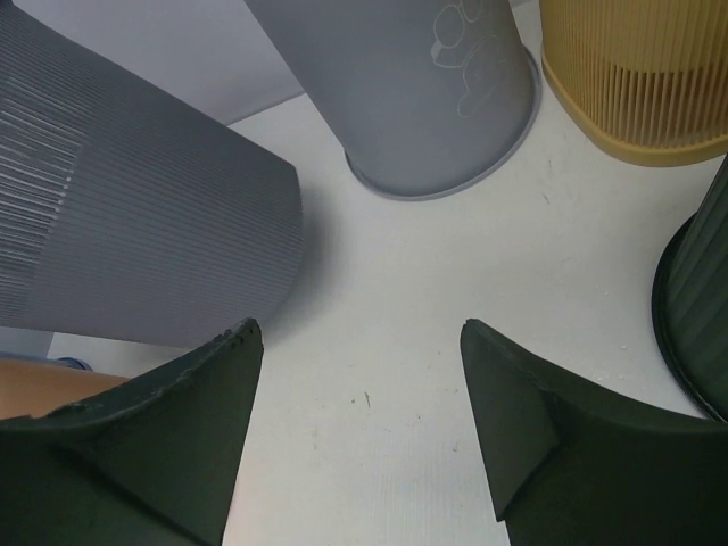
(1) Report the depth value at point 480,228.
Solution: 448 mm
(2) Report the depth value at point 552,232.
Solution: 412 mm
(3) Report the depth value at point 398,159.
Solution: 456 mm
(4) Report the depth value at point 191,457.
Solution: 90 mm
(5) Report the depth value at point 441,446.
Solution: 385 mm
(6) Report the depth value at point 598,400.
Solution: 80 mm
